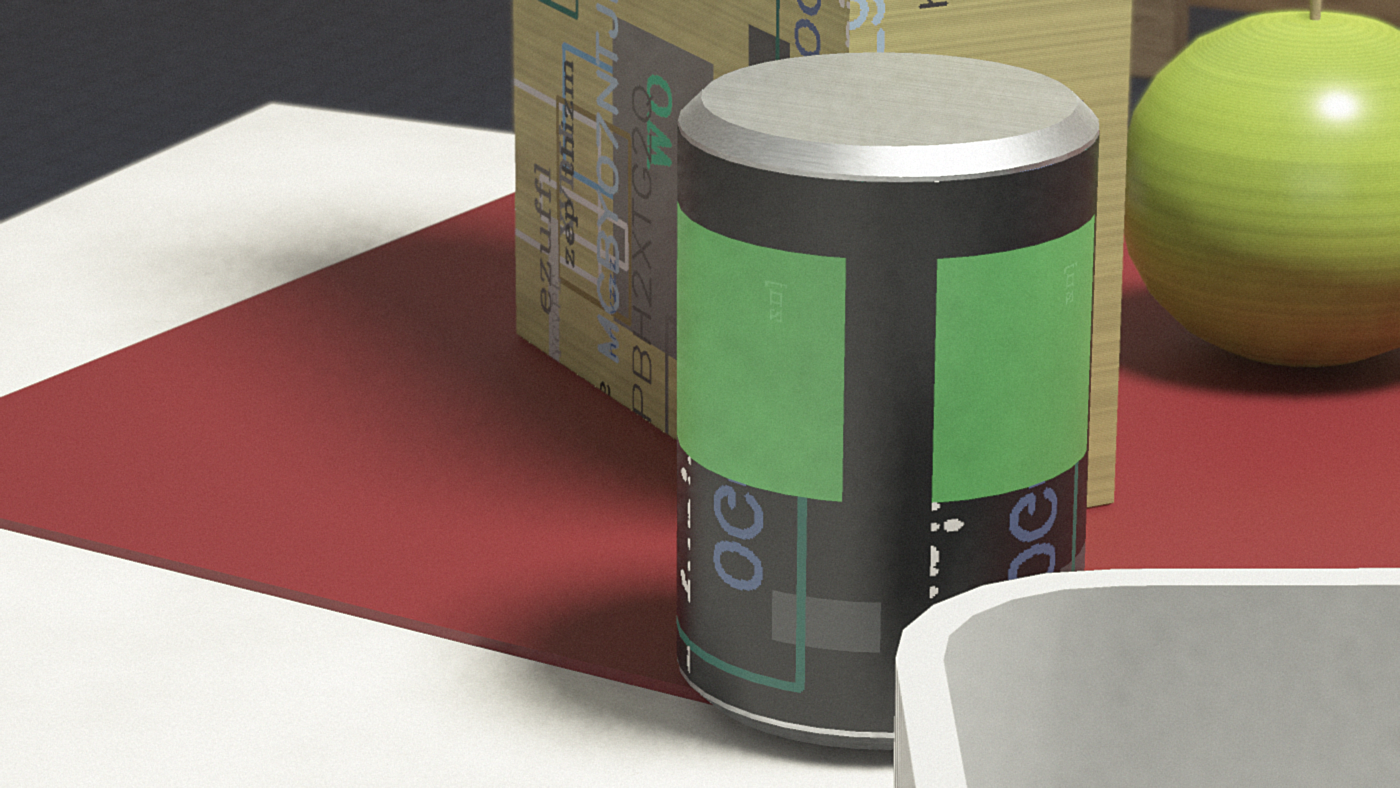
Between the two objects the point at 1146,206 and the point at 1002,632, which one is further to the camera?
the point at 1146,206

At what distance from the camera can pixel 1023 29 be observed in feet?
2.73

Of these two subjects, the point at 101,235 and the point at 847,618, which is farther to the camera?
the point at 101,235

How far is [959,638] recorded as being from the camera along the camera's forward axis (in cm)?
67.1

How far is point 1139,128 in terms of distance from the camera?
0.95 m

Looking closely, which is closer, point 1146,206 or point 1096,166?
point 1096,166

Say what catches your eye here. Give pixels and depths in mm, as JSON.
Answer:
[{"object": "can", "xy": [872, 368], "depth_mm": 728}]

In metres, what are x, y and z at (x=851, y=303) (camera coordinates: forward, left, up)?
(0.725, -0.026, 0.015)

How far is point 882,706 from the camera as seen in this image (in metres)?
0.75

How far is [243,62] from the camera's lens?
4.36 metres

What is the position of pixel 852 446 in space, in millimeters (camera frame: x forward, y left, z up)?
(733, -26, -9)

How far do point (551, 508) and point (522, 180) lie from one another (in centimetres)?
11.8

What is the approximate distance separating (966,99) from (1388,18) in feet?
12.63

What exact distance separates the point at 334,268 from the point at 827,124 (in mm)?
319

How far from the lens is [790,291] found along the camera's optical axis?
72.9 centimetres

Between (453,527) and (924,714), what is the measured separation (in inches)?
9.47

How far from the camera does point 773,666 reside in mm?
752

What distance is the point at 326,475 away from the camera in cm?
89.1
